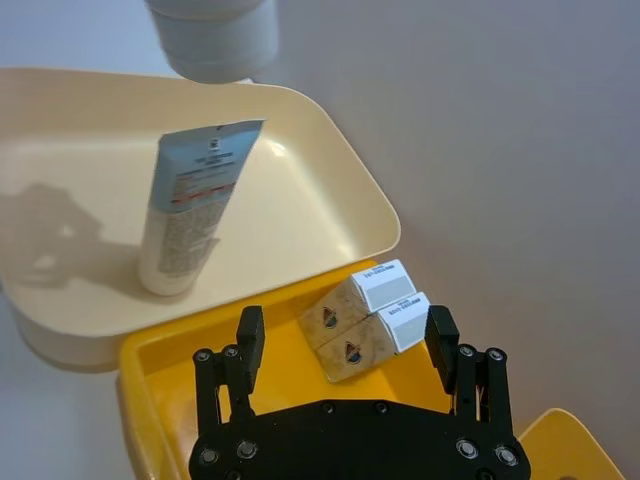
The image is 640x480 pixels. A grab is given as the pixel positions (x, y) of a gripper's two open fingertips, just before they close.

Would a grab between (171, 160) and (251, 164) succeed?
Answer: No

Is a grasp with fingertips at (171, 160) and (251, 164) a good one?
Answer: No

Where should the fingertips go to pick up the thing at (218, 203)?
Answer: [[142, 176], [261, 149]]

